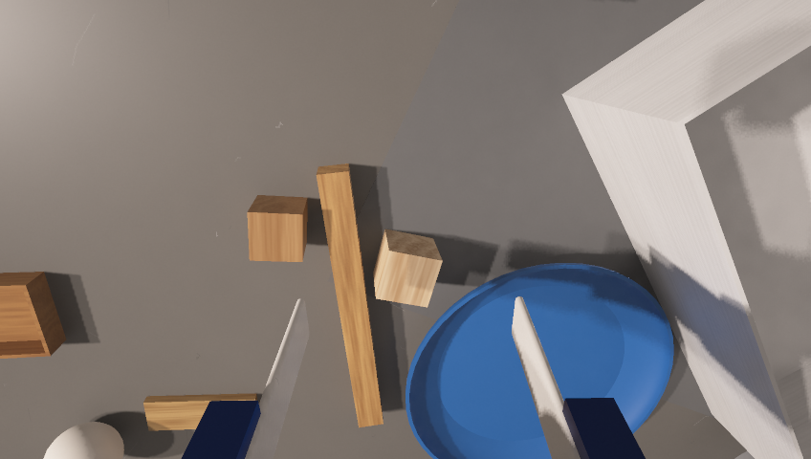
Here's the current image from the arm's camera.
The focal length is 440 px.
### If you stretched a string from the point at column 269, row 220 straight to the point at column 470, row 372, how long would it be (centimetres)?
16.7

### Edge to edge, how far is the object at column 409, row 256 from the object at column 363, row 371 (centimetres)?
0.6

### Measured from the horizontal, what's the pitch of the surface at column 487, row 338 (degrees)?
0

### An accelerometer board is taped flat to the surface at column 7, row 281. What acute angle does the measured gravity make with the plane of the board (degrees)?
2

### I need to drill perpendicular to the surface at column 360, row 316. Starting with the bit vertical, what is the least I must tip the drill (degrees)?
0

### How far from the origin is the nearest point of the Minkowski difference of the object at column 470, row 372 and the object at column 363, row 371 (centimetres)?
1.6

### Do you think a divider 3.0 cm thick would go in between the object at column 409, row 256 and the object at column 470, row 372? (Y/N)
N.

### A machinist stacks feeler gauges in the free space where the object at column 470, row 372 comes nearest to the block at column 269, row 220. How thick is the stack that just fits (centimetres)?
8.5

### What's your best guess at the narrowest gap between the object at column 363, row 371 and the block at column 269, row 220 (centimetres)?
0.8

